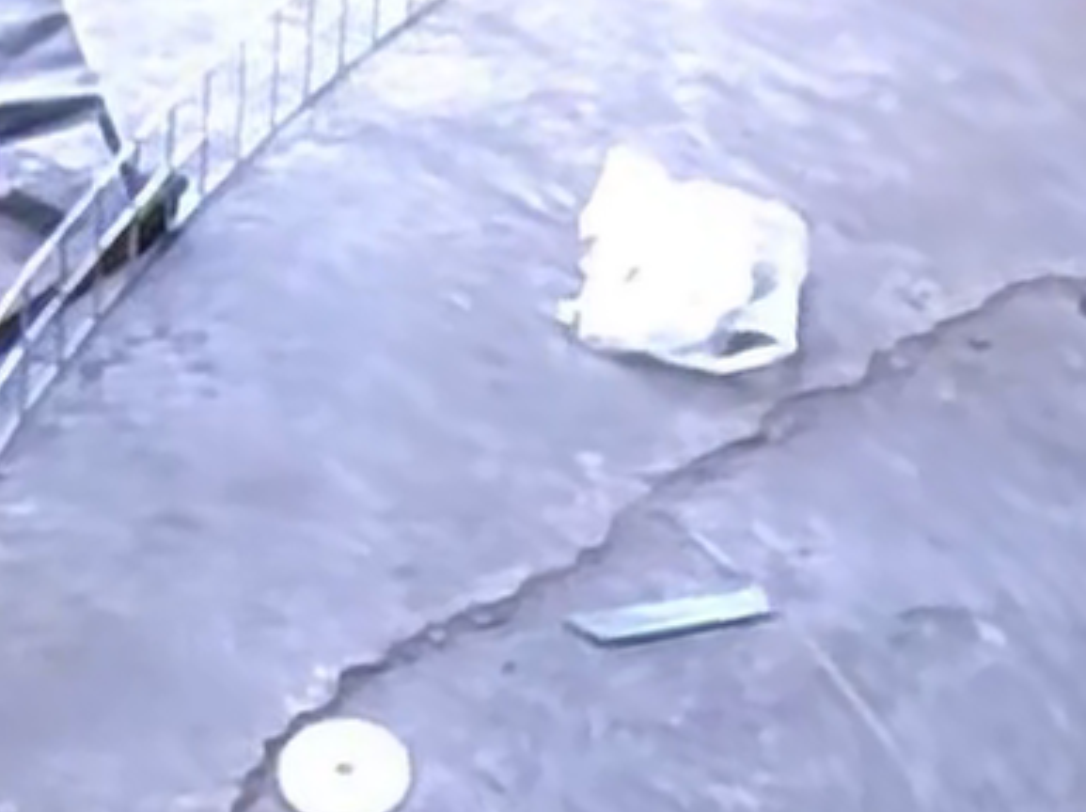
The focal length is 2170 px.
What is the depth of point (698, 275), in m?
1.532
